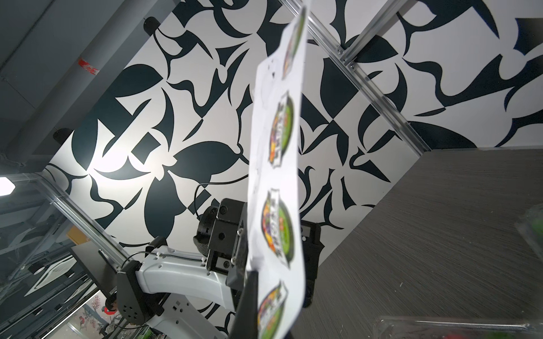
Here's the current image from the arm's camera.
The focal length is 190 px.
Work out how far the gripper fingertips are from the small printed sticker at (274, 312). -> about 3.9 cm
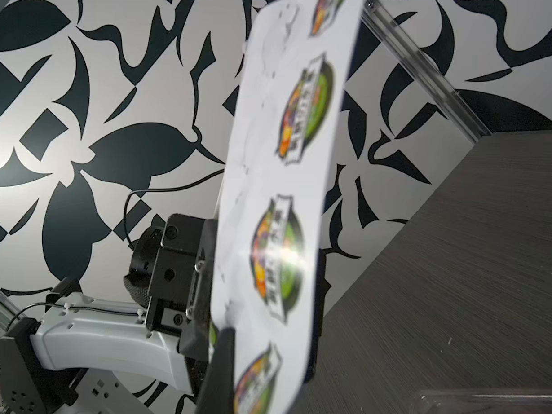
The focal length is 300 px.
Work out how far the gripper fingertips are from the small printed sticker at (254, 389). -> about 3.3 cm
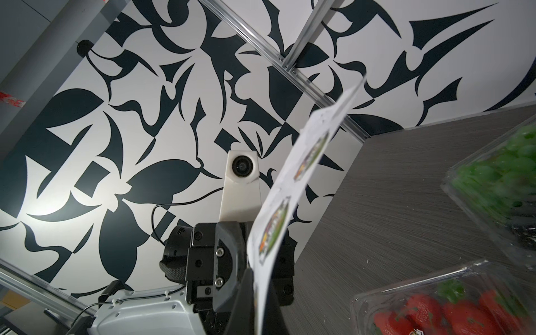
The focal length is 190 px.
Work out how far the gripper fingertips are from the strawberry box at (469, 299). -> about 29.9 cm
